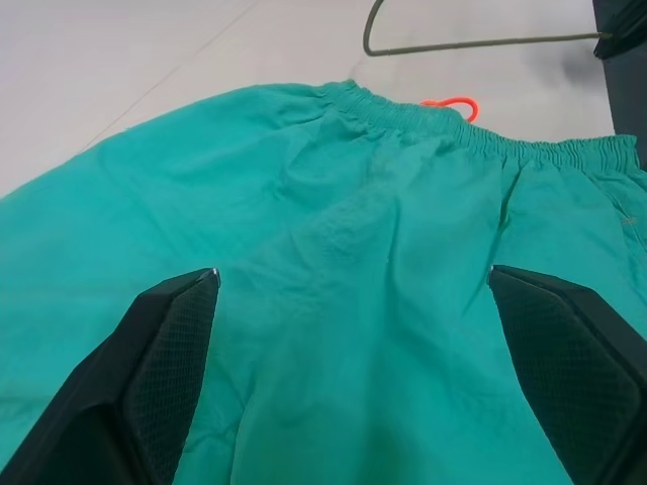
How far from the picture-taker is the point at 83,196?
0.245m

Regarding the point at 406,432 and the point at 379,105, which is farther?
the point at 379,105

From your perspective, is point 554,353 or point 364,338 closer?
point 554,353

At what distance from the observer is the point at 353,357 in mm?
183

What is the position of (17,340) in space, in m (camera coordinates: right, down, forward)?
(-0.143, 0.044, 0.185)

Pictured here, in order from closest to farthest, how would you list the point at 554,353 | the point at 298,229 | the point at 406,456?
the point at 554,353, the point at 406,456, the point at 298,229

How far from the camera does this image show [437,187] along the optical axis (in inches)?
9.67

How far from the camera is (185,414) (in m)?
0.080

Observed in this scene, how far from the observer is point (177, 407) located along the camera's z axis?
7.6 centimetres

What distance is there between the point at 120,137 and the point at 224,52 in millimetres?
184

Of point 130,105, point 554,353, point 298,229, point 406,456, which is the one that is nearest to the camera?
point 554,353

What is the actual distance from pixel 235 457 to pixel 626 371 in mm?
144

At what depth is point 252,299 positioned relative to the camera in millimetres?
200

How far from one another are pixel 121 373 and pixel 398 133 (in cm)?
25.3

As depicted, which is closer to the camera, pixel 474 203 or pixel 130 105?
pixel 474 203

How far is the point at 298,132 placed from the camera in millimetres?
275

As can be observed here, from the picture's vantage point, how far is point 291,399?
0.171 m

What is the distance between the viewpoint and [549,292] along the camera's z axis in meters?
0.080

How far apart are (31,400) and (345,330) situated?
0.139 metres

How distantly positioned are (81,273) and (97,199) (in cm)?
5.4

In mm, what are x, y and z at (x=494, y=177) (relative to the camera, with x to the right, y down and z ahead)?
(108, -44, 254)

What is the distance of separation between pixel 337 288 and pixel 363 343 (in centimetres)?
3.0

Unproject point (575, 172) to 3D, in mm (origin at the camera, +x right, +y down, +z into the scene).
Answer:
(164, -48, 260)
